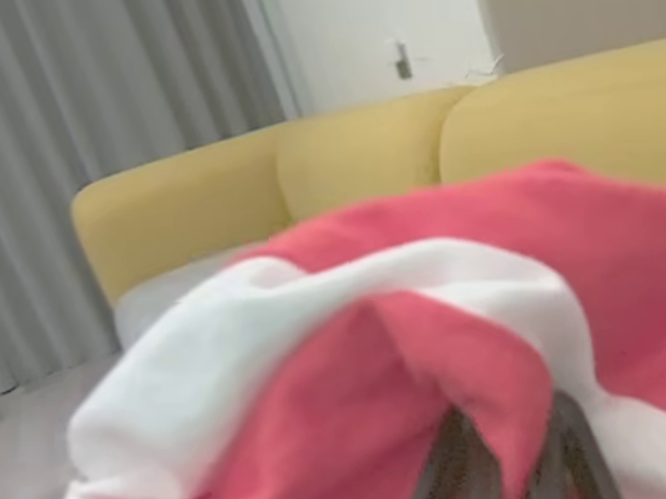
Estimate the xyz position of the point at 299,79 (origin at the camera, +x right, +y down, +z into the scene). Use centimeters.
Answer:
(-10.6, -62.7, 322.8)

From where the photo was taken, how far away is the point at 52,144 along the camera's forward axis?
337.9cm

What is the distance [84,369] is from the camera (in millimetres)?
3231

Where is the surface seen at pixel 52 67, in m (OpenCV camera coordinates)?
(-1.002, -0.656, 3.367)

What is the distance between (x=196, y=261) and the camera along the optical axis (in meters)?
2.661

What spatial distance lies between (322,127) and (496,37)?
59.6 centimetres

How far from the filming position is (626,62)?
3.560ft

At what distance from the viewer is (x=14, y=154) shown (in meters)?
3.347

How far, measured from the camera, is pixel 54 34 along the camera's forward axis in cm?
336.1

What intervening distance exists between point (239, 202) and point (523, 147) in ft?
5.070

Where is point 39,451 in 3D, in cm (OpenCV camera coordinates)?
(-82.4, 58.4, 248.3)

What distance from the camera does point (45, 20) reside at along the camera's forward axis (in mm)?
3354

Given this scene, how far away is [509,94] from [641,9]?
0.887 ft

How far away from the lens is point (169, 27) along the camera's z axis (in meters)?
3.480

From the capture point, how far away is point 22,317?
337.9cm

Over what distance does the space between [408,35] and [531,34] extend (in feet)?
1.854

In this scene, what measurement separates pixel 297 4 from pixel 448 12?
1086 mm
